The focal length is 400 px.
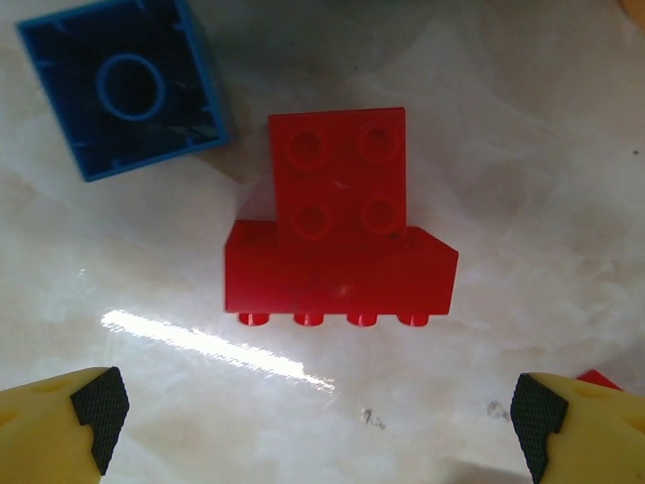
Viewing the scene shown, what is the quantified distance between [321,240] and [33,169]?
0.308ft

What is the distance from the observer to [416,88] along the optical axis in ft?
0.414

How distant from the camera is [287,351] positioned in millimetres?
146

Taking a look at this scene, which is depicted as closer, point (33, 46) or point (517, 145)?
point (33, 46)

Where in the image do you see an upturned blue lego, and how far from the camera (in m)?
(127, 91), 0.086 m

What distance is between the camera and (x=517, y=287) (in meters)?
0.149

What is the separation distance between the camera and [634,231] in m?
0.148

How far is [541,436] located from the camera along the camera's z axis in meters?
0.083

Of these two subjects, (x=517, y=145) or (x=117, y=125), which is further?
(x=517, y=145)

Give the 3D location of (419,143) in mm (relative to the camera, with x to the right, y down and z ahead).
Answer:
(34, -34, 131)

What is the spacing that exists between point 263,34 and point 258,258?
0.222 ft

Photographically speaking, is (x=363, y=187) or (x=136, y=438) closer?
(x=363, y=187)

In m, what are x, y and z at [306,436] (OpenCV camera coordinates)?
(-0.004, 0.076, 0.157)

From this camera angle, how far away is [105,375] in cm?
8.6

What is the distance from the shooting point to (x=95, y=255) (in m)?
0.129

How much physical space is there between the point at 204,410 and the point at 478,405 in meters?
0.110

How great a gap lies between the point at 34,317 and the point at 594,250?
0.202 meters

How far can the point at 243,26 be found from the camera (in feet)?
0.381
